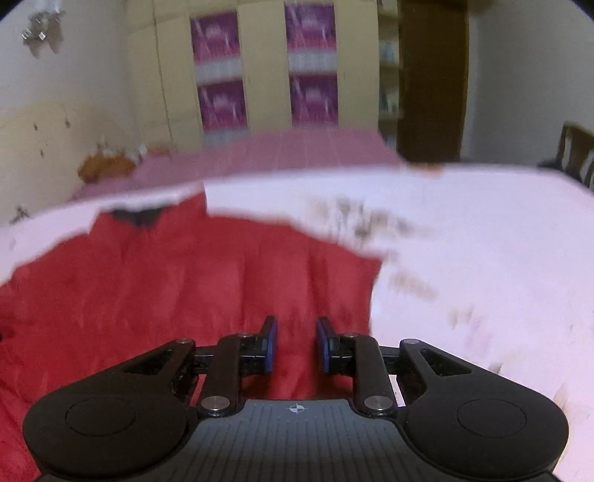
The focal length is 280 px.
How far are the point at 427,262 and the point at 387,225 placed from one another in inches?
2.81

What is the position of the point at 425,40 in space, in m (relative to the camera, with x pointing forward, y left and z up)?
(1.837, -1.231, 2.116)

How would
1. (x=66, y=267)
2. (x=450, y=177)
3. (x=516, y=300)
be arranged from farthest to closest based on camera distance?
(x=450, y=177), (x=66, y=267), (x=516, y=300)

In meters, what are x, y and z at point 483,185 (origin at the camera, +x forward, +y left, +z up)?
(0.387, -0.321, 0.124)

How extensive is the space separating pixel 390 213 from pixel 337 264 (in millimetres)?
141

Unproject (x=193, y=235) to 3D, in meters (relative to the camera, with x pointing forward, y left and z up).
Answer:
(0.275, 0.112, 0.023)

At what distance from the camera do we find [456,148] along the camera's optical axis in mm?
2615

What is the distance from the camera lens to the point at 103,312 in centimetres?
19.3

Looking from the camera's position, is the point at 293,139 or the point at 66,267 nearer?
the point at 66,267

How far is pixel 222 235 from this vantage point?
0.273m

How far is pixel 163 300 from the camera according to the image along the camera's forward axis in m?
0.202

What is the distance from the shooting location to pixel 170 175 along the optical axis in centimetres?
135.6

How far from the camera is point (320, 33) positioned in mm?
1579

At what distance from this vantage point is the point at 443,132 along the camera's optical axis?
2.492m

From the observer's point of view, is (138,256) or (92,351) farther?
(138,256)

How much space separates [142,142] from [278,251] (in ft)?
7.793

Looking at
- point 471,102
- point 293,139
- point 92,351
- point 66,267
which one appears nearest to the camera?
point 92,351

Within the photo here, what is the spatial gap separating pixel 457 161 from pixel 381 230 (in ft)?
10.505

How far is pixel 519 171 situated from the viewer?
0.452 m

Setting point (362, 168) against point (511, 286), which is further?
point (362, 168)

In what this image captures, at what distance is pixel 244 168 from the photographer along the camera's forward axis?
1238mm

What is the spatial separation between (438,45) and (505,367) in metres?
3.036

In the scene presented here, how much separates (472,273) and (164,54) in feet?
8.090
